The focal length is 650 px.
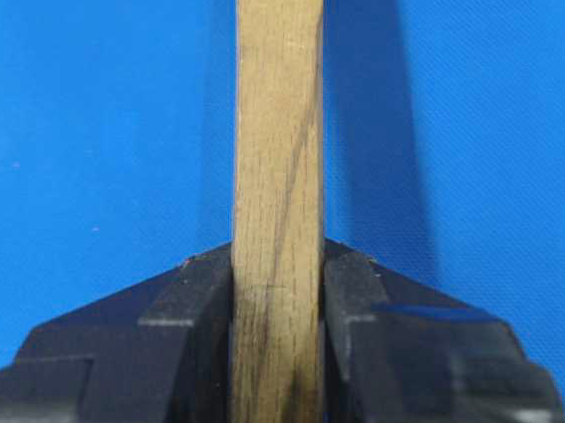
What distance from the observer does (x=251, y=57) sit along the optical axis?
12.5cm

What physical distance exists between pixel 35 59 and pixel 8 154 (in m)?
0.03

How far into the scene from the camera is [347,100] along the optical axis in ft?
0.58

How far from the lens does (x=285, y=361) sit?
0.391 feet

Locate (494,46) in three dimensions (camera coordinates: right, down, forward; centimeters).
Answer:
(5.8, -4.6, 17.8)

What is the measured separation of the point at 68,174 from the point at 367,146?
0.267ft

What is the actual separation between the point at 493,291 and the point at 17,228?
12.7 cm

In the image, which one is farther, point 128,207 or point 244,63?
point 128,207

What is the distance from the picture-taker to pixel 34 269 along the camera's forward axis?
172 millimetres

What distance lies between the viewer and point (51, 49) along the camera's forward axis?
18.3 cm

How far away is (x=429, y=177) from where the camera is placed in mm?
173

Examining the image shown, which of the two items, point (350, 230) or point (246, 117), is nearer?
point (246, 117)

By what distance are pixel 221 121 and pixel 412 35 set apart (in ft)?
0.19

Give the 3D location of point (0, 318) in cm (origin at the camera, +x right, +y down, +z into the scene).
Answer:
(-7.4, 2.8, 17.1)

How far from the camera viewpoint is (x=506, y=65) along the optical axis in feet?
0.58

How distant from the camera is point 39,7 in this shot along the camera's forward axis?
0.608 feet

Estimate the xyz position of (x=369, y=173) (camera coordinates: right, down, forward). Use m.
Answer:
(0.023, -0.010, 0.174)

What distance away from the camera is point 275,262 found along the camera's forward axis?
12.1 cm

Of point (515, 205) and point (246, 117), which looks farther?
point (515, 205)

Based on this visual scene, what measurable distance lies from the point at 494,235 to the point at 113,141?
10.5 cm

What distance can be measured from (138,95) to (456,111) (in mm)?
87
